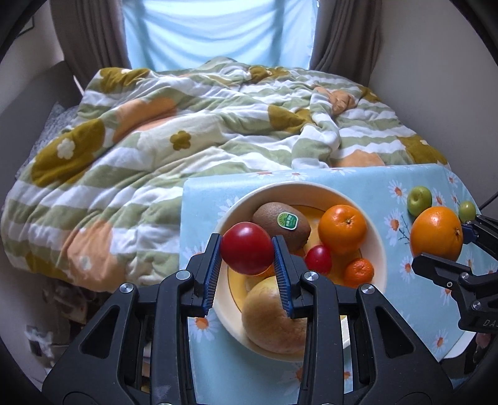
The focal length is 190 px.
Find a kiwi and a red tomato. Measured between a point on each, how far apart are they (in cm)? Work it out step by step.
Kiwi: at (277, 218), depth ≈ 19.1 cm
Red tomato: at (246, 248), depth ≈ 10.2 cm
Difference in the image plane ≈ 3.1 cm
Depth difference = 19.1 - 10.2 = 8.9 cm
Straight-line distance = sqrt(difference in the image plane^2 + depth difference^2) = sqrt(3.1^2 + 8.9^2) = 9.4 cm
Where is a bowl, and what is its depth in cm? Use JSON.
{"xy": [291, 193], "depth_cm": 22.8}
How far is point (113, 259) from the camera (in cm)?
36.4
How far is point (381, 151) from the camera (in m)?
0.549
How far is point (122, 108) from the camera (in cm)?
52.3
